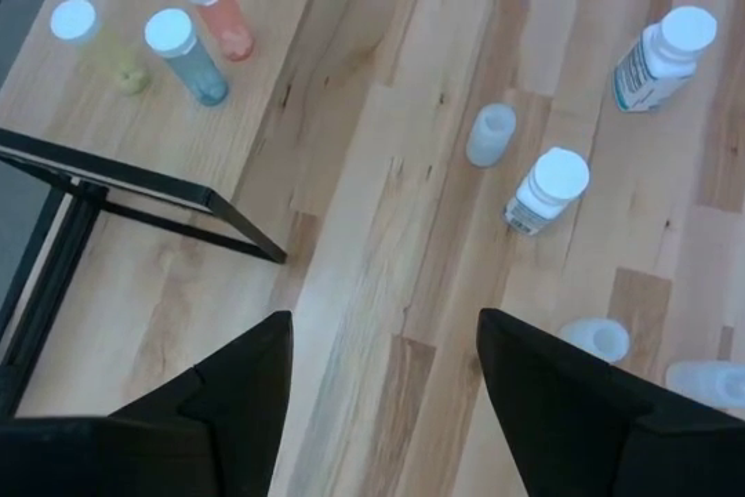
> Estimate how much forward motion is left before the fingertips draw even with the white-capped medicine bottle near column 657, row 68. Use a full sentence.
The along-axis distance from the fingertips to the white-capped medicine bottle near column 657, row 68 works out to 29.8 cm.
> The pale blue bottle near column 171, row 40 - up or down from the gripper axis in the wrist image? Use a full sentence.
To point right at the pale blue bottle near column 171, row 40, the image-frame shift for the gripper is up.
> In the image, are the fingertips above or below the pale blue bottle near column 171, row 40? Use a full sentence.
The fingertips appear below the pale blue bottle near column 171, row 40 in the image.
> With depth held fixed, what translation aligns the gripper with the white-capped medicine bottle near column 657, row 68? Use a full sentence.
To line the gripper up with the white-capped medicine bottle near column 657, row 68, it should move 24.6 cm to the right and 7.4 cm up.
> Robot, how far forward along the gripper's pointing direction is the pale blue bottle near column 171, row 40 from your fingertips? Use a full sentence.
The along-axis distance from the fingertips to the pale blue bottle near column 171, row 40 works out to 17.1 cm.
